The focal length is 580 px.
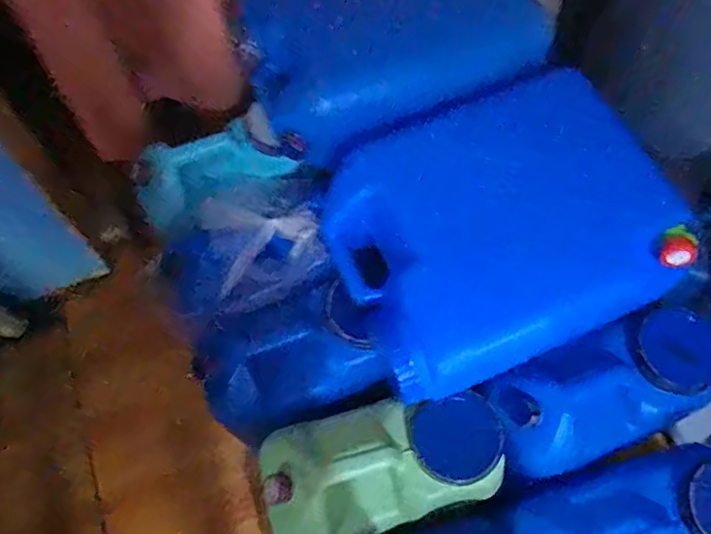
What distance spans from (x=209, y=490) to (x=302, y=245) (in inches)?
19.98

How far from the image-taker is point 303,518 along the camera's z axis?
0.719 metres

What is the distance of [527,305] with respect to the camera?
743 millimetres

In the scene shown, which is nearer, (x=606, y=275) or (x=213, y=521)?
(x=606, y=275)

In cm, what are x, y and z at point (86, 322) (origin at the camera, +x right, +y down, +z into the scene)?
(-55.0, 11.3, 119.5)

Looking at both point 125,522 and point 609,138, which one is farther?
point 125,522

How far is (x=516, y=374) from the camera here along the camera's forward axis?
0.753 metres

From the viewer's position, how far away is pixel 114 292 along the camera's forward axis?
48.54 inches

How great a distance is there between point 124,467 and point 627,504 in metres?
0.890

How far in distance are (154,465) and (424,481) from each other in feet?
2.044

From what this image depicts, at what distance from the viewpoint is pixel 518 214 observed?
2.476 feet

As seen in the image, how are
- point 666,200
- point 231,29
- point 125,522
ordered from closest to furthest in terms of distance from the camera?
point 666,200 → point 231,29 → point 125,522

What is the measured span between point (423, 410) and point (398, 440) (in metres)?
0.051

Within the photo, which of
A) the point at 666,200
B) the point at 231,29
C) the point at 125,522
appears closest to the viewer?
the point at 666,200

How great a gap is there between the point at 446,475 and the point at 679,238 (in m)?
0.409

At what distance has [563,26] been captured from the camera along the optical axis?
1.046 meters

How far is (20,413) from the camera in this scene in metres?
1.092

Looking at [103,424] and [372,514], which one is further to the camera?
[103,424]

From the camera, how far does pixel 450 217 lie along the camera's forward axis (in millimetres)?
769

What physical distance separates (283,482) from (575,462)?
395 millimetres

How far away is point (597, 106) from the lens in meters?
0.743

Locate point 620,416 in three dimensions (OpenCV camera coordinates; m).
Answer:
(0.363, 0.204, 0.786)

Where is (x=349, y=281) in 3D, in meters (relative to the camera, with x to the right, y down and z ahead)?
(-0.008, 0.020, 0.778)
